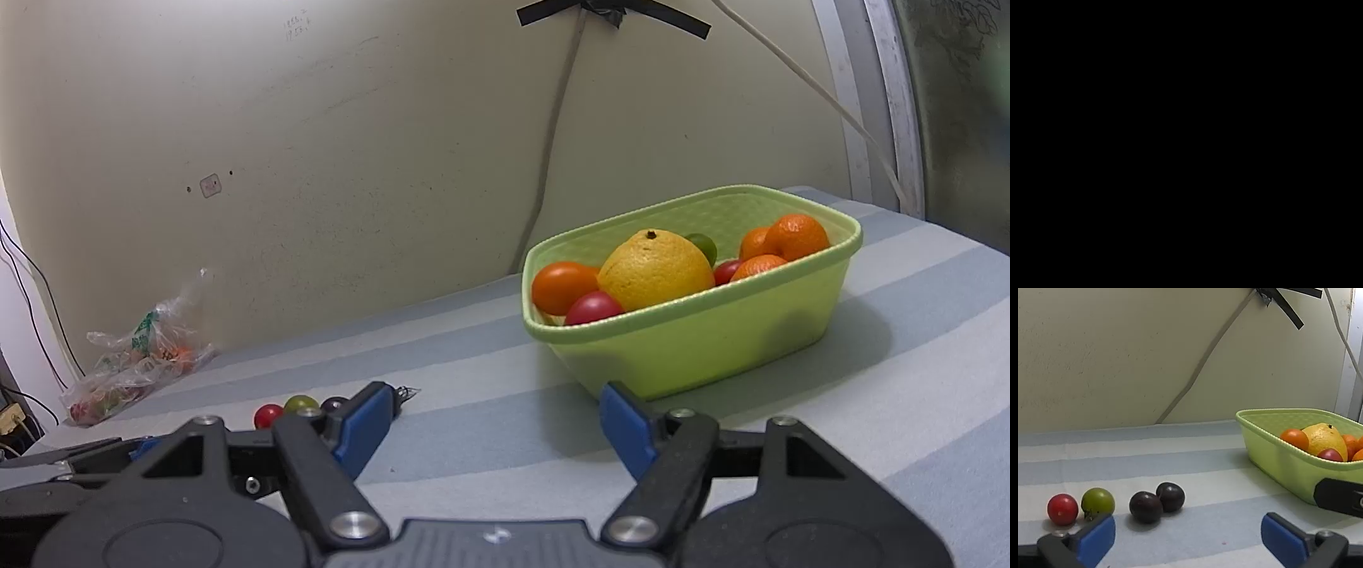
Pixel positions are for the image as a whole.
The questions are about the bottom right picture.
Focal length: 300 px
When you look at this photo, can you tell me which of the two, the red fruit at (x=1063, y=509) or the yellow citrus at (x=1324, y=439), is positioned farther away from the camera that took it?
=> yellow citrus
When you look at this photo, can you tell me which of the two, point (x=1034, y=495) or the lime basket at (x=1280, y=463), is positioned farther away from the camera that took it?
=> lime basket at (x=1280, y=463)
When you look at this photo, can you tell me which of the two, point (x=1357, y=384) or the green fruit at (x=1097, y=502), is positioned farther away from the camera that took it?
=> point (x=1357, y=384)
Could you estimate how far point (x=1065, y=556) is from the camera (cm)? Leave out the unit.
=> 8.0
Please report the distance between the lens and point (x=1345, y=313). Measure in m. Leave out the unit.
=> 0.573
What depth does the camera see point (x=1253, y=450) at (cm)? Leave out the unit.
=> 33.9
